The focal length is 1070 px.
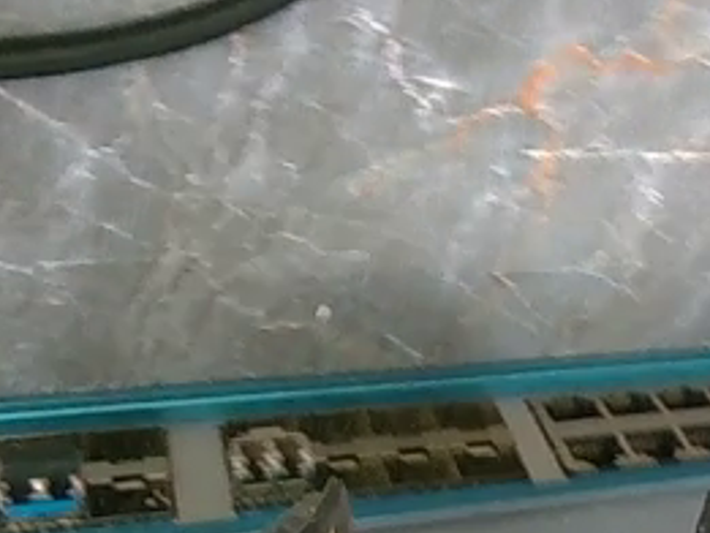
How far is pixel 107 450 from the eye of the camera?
0.673 feet

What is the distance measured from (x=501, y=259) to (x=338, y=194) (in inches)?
1.51

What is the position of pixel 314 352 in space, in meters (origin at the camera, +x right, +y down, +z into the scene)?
(-0.008, 0.018, 0.225)

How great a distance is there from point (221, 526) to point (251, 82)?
0.254ft

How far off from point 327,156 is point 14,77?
0.05 metres

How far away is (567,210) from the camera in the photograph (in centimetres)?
22.0

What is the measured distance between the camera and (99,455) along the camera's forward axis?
0.20 m

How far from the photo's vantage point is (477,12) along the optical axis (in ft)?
0.64

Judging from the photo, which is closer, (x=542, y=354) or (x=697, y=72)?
(x=697, y=72)

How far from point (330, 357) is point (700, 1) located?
0.10 metres

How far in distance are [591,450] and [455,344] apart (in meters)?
0.04

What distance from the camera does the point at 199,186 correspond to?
20.2cm

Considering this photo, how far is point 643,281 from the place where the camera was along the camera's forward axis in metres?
0.23

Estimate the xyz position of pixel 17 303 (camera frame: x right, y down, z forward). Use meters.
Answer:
(-0.060, 0.007, 0.207)

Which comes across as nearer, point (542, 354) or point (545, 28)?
point (545, 28)

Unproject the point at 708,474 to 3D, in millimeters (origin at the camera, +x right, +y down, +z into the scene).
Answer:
(73, 43, 209)

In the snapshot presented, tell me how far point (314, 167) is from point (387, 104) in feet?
0.06

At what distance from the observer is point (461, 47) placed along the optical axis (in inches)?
7.80

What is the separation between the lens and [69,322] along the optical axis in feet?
0.69

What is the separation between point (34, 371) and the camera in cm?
21.5

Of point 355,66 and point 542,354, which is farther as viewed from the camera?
point 542,354
